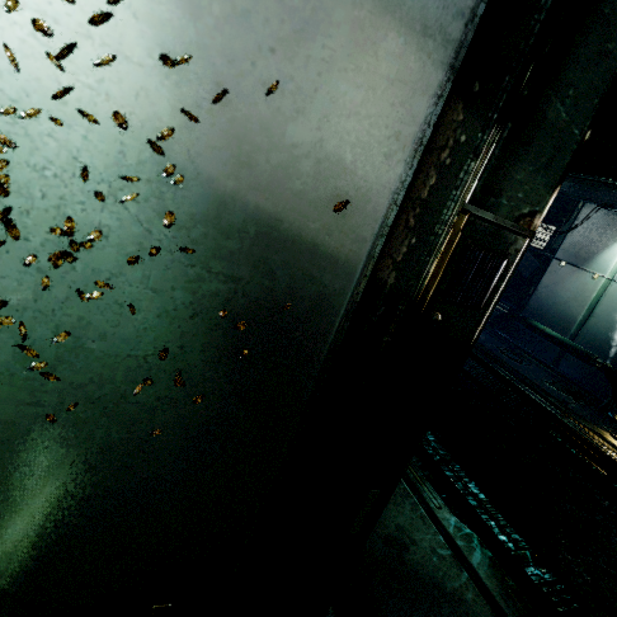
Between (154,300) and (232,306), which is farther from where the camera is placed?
(232,306)

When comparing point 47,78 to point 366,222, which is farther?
point 366,222

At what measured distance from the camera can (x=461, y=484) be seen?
4.67 m

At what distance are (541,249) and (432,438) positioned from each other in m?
9.49

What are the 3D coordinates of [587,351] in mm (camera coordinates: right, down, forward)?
(6977, 1064, 10297)

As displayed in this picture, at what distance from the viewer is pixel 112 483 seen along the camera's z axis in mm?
1059

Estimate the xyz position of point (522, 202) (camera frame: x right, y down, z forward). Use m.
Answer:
(0.59, -0.29, 1.13)

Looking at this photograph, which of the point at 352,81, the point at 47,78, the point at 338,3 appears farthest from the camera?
the point at 352,81

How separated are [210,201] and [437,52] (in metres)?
0.58

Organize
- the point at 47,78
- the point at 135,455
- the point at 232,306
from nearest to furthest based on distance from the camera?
the point at 47,78
the point at 232,306
the point at 135,455

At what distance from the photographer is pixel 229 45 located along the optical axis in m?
0.73

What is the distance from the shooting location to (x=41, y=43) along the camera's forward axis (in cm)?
64

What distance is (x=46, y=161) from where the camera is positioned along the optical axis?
710 mm

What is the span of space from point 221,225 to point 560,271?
13151 mm

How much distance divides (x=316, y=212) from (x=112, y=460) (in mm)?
801

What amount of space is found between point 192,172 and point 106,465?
0.76m

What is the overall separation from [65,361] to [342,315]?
657 mm

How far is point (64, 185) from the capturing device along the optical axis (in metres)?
0.74

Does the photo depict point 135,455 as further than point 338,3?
Yes

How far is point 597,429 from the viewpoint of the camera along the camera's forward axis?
7.87 m

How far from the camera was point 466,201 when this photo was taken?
1061 millimetres

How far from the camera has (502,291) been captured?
1.25 m

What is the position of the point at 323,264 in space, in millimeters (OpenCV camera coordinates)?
(35, -107, 994)
